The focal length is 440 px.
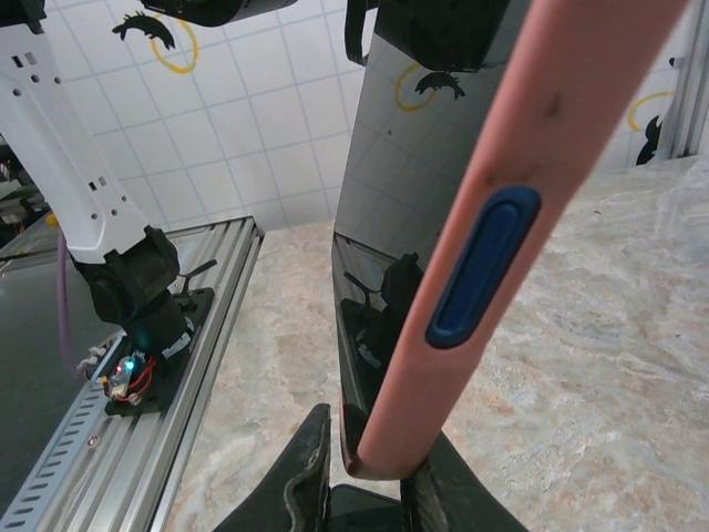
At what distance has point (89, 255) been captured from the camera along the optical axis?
1.314 feet

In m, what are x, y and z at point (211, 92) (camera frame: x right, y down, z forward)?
(-0.225, -0.265, 0.657)

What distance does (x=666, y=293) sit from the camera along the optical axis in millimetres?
435

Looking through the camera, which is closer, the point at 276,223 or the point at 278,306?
the point at 278,306

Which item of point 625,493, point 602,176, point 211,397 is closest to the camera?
point 625,493

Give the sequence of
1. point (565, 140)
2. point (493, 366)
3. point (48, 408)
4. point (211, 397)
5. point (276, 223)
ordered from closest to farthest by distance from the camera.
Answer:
point (565, 140), point (493, 366), point (211, 397), point (48, 408), point (276, 223)

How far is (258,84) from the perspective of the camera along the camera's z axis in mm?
652

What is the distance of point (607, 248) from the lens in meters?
0.51

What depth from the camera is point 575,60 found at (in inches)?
1.45

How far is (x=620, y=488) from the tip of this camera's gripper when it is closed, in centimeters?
29.2

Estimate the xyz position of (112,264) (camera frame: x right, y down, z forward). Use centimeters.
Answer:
(-23.2, -0.2, 40.6)

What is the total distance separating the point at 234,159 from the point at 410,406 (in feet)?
2.35

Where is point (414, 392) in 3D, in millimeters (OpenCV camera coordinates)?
(8, 18, 61)

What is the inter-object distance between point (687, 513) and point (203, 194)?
0.73m

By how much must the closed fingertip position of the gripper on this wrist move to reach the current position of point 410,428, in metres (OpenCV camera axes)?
(0.006, -0.010, -0.030)

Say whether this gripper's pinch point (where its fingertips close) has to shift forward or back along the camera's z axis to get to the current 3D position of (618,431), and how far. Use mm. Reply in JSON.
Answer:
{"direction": "forward", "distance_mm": 233}

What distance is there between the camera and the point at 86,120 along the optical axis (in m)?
0.68

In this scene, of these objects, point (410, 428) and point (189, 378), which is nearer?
point (410, 428)

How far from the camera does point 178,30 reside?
0.61 m

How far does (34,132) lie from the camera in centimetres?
34.4

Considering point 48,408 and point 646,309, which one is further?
point 48,408

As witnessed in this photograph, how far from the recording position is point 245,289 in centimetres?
60.5

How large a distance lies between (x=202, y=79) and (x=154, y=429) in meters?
0.50

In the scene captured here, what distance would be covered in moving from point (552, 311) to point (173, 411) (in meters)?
0.40

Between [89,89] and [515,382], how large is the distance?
2.342 feet

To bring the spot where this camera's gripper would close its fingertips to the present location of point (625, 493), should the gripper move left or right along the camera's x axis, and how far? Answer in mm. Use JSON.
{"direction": "right", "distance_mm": 179}

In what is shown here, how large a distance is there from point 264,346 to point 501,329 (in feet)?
0.84
